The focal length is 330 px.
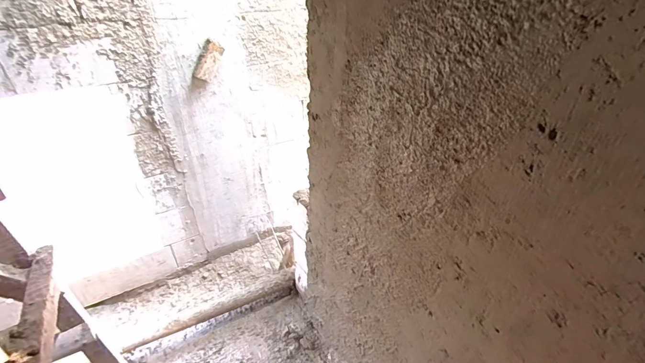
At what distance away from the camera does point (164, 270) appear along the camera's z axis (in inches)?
65.03

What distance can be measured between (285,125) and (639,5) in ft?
4.319

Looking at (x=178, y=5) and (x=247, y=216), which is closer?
(x=178, y=5)

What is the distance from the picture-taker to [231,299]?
151.2 centimetres

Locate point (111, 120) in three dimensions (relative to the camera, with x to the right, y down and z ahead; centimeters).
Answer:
(-88.3, -25.3, 137.0)

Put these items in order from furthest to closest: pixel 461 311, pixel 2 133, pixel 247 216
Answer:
1. pixel 247 216
2. pixel 2 133
3. pixel 461 311

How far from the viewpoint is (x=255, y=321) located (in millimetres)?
1534

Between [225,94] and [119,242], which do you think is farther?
[119,242]

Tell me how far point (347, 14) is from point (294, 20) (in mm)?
709

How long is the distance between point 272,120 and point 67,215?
930mm

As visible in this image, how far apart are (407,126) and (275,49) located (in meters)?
0.901

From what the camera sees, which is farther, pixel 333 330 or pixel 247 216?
pixel 247 216

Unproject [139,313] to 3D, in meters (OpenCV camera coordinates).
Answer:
(-0.871, 0.631, 1.565)

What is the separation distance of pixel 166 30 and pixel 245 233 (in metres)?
1.040

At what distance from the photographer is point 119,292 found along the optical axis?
157.8 centimetres

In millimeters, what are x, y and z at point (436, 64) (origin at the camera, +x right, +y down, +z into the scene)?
(202, -207, 580)

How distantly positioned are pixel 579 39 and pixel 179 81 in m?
1.209

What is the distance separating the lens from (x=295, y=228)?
188.0 cm

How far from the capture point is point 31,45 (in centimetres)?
98.2

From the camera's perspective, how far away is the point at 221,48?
1.241m

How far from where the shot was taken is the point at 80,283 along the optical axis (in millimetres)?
1415

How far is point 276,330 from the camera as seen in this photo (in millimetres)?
1492

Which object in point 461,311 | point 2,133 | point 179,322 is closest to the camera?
point 461,311
